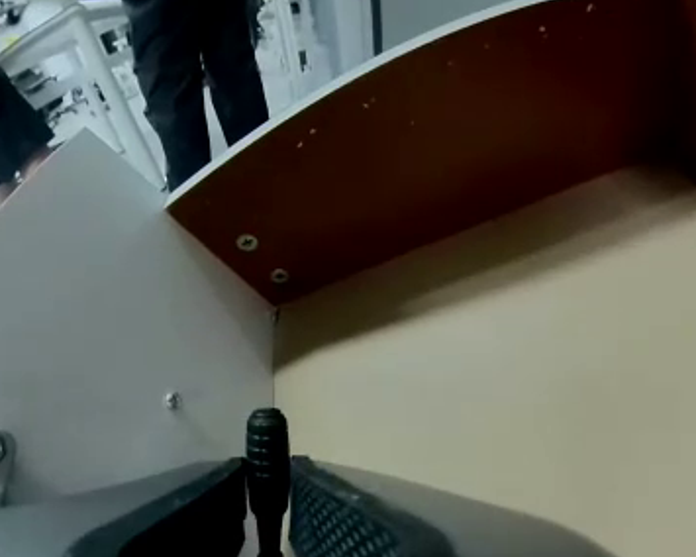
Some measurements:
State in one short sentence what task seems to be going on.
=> A gripper seems to be working with a small black ridged object inside a panelled structure held by screws.
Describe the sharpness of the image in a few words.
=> Somewhat soft and slightly blurry
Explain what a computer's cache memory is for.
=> It keeps frequently used data close to the processor so it can be reached faster.
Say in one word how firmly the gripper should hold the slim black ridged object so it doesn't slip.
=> Firmly
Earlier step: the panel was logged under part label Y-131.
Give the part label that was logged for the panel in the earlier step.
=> Y-131
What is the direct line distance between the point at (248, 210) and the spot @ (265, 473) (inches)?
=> 4.8 in.
